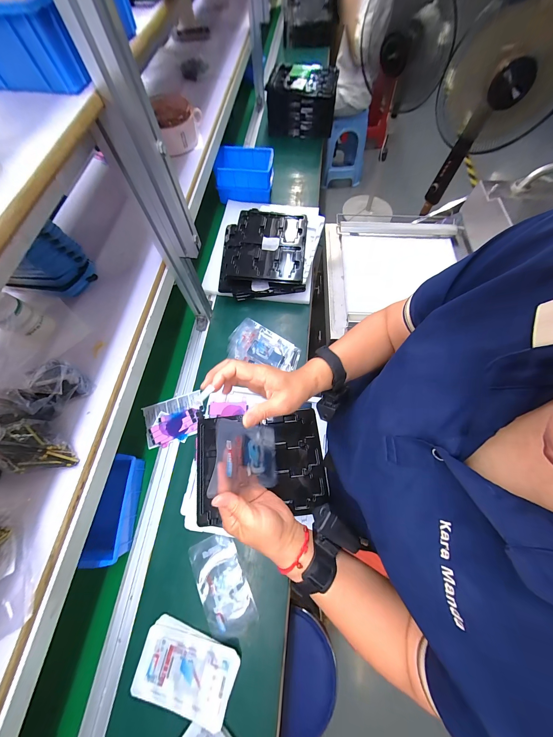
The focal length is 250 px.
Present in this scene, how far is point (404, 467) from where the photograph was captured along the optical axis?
0.809 feet

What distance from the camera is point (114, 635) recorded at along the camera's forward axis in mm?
481

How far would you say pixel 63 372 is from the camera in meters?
0.386

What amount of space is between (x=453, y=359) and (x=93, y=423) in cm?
72.4

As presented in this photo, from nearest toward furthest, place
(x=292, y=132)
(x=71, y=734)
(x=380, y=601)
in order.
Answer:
(x=380, y=601)
(x=71, y=734)
(x=292, y=132)

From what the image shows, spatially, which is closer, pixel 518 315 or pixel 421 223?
pixel 518 315

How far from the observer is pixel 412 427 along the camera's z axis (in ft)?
0.817

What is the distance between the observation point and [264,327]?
726mm

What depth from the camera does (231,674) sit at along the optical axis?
443mm

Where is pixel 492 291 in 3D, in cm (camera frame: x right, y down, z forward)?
(18.4, -6.5, 21.3)

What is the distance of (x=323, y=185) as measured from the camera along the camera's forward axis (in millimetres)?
2030

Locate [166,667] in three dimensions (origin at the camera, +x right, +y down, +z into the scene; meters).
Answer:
(-0.197, 0.535, 0.448)

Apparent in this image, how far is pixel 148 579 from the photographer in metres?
0.540

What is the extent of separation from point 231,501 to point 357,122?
94.80 inches

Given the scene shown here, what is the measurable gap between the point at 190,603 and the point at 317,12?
228.6 cm

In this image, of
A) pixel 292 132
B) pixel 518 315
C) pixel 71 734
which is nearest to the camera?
pixel 518 315

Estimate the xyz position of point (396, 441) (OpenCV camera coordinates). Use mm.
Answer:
(125, 76, 261)

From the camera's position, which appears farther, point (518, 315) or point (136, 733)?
point (136, 733)

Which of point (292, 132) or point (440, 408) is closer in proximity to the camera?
point (440, 408)

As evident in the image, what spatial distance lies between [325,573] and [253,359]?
0.484 metres

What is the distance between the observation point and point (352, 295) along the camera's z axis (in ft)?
3.673

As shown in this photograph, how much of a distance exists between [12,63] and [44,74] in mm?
32

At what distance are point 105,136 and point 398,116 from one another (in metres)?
1.553
